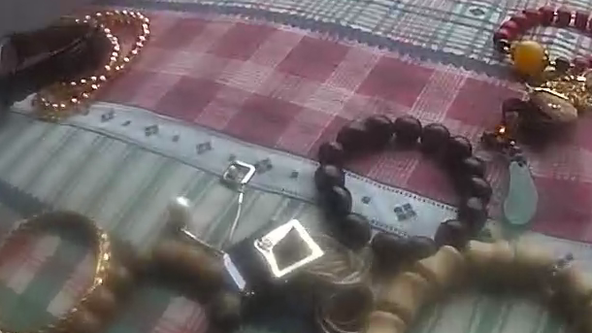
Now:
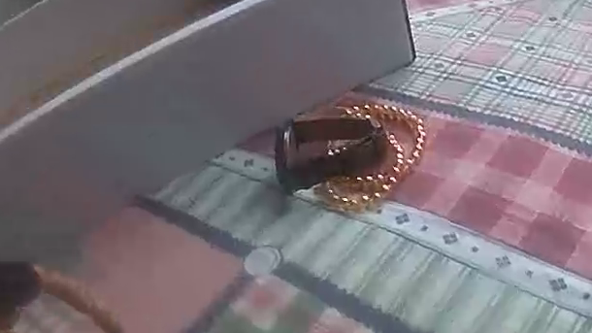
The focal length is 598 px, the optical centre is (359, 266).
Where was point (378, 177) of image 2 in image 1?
[91, 78]
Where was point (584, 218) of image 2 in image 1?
[305, 95]
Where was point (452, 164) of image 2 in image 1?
[171, 57]
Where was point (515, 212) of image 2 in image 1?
[227, 95]
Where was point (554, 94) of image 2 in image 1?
out of view
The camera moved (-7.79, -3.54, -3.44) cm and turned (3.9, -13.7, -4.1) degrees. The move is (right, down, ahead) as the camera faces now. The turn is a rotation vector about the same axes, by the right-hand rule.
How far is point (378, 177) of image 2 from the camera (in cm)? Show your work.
Match in image 1: (91, 78)
Lens distortion: too large to triangulate
Estimated depth ≈ 36.2 cm
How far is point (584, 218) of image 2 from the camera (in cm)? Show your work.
Match in image 1: (305, 95)
Lens distortion: too large to triangulate
Estimated depth ≈ 31.1 cm
